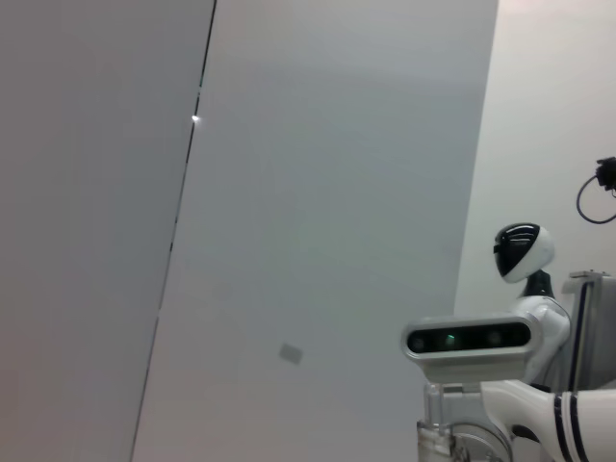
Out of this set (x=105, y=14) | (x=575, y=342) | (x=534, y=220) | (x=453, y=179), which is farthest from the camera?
(x=534, y=220)

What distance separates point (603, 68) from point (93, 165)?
9.439 feet

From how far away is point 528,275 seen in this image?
1.998 meters

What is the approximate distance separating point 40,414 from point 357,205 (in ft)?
1.491

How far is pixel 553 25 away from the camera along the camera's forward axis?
2926 mm

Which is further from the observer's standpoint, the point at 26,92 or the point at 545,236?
the point at 545,236

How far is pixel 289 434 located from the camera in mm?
784

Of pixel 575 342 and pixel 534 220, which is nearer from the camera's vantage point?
pixel 575 342

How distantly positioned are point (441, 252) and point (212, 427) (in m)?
0.389

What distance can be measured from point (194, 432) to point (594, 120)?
2.675 meters

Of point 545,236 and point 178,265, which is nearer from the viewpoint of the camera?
point 178,265

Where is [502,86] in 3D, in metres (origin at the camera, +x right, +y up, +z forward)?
(0.990, 0.728, 2.910)

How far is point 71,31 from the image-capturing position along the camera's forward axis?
570 millimetres

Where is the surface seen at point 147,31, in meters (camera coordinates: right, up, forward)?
(-0.182, 0.241, 0.702)

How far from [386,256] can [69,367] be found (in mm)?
410

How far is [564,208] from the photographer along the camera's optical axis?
2.797 meters

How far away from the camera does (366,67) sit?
82.1cm

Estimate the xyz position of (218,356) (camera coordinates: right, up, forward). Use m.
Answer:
(-0.116, -0.170, 0.812)

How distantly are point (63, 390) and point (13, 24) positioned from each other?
37.6cm

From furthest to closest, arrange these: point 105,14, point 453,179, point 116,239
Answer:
point 453,179 → point 116,239 → point 105,14

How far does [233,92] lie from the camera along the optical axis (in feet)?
2.785

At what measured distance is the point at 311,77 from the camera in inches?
32.79

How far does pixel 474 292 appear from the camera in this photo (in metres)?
2.723
